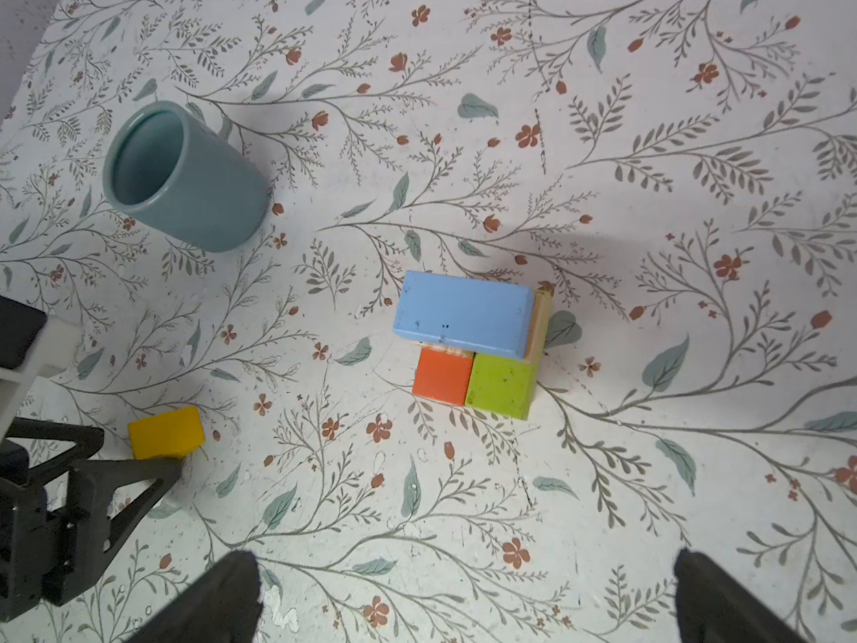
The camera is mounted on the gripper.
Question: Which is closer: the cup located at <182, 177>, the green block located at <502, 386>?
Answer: the green block

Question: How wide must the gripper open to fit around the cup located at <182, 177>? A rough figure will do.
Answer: 7 cm

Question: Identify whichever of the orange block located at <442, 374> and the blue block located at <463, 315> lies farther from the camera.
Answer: the orange block

